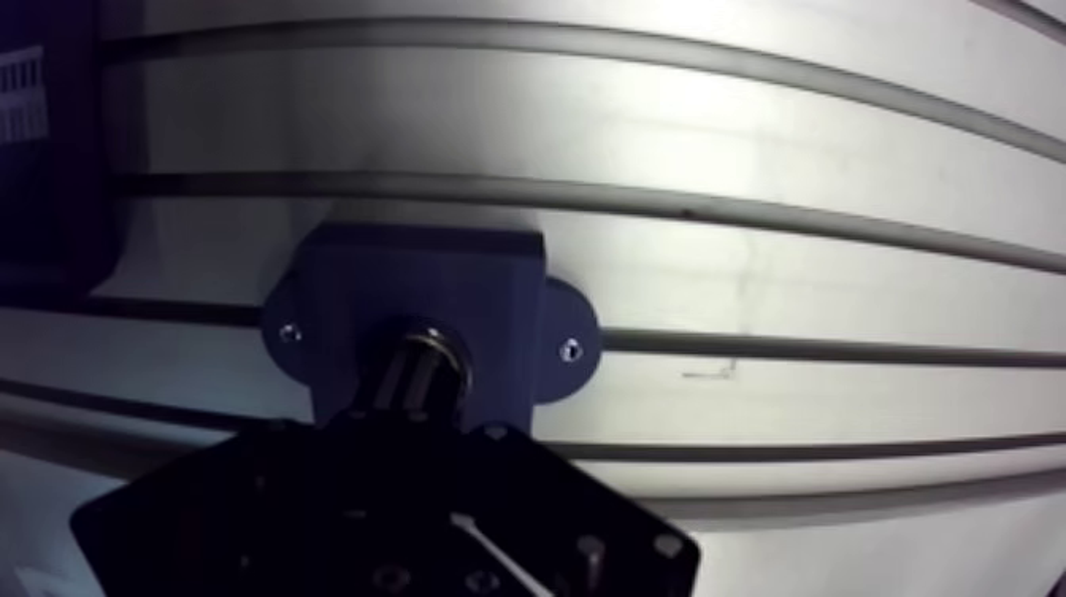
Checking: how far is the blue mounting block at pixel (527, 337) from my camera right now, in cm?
18.2 cm
